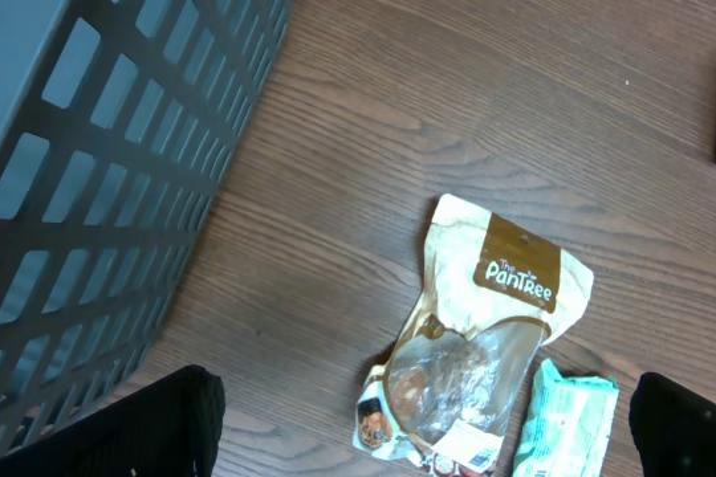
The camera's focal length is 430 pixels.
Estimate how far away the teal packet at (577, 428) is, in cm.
36.9
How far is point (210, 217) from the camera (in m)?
0.351
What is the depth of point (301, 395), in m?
0.355
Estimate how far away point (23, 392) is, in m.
0.177
